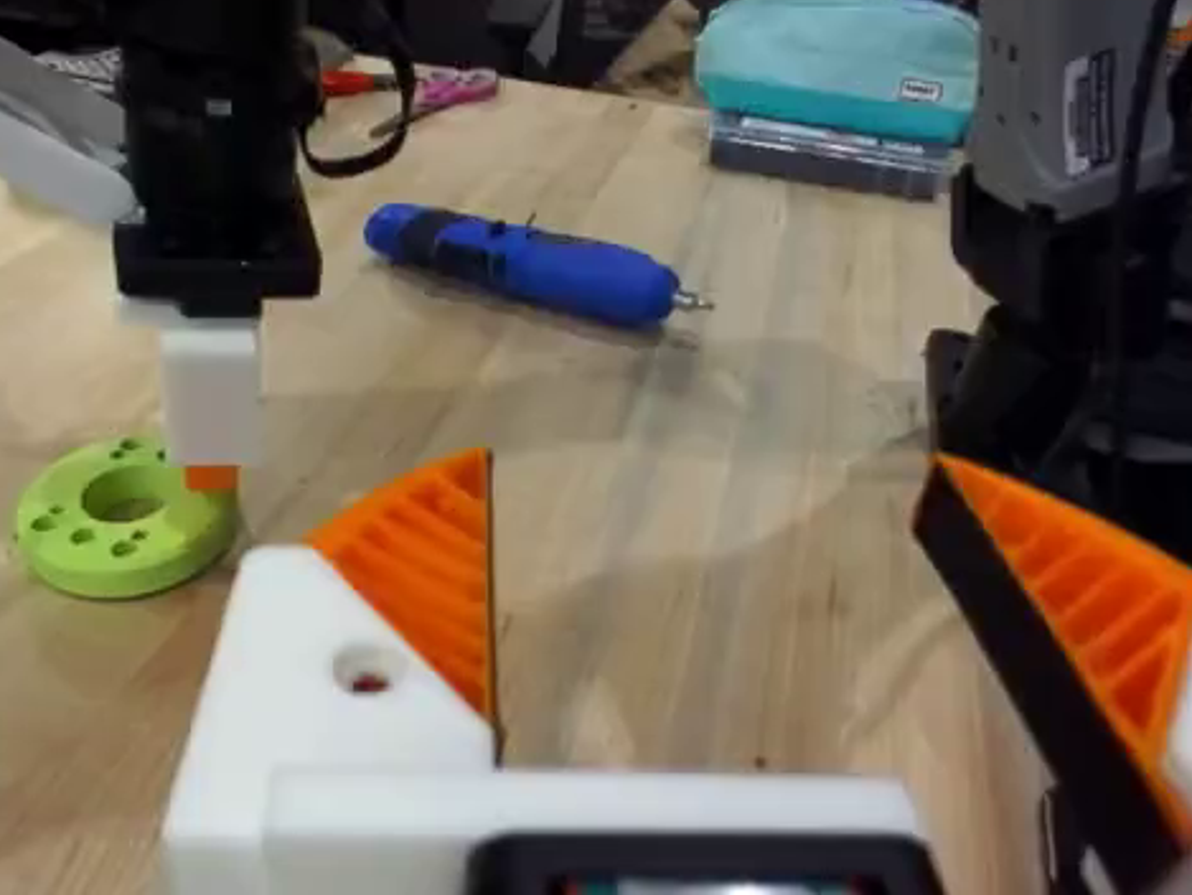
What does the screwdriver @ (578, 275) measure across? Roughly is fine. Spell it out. Four centimetres
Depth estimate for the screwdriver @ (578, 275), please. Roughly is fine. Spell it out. Fifty-five centimetres
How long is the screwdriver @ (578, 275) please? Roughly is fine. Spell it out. Twenty-three centimetres
